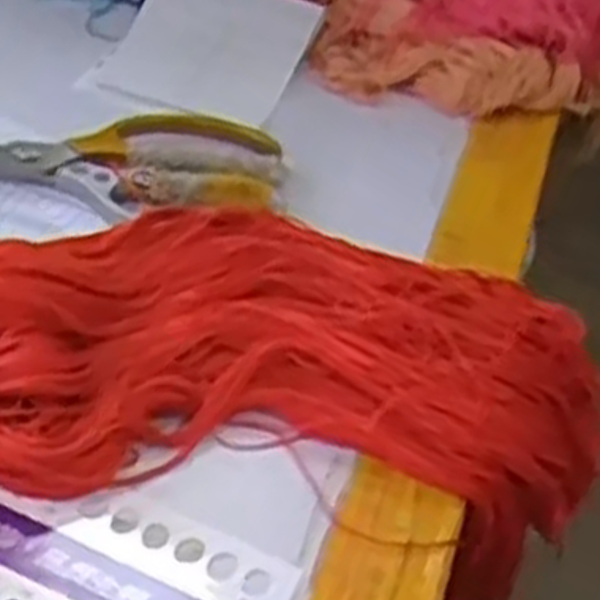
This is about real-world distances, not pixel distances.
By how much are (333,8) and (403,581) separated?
42.6cm

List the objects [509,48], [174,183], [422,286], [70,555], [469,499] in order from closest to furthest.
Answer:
[70,555], [469,499], [422,286], [174,183], [509,48]

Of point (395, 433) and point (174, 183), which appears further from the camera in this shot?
point (174, 183)

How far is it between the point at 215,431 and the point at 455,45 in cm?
34.0

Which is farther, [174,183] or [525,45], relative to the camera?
[525,45]

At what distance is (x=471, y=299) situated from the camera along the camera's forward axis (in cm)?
56.3

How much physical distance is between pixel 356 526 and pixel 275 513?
0.102ft

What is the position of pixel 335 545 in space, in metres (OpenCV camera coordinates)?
(0.012, 0.091, 0.487)

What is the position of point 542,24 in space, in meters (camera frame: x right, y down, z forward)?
(0.147, -0.168, 0.770)

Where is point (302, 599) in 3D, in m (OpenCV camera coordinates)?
(0.000, 0.106, 0.465)

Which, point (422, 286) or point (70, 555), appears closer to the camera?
point (70, 555)

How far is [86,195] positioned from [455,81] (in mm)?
248

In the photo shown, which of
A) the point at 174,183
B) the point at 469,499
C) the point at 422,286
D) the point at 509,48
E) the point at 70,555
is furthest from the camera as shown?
the point at 509,48

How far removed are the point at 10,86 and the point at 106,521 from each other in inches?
13.08

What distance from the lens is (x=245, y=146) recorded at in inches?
25.94

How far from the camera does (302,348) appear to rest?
525 mm

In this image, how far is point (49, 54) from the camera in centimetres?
74.7

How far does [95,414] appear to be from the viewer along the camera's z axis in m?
0.492

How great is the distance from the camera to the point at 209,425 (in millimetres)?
522

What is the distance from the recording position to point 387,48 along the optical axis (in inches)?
30.64

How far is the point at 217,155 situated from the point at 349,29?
193 mm

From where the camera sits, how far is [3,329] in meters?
0.499

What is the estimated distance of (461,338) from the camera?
54.1 centimetres
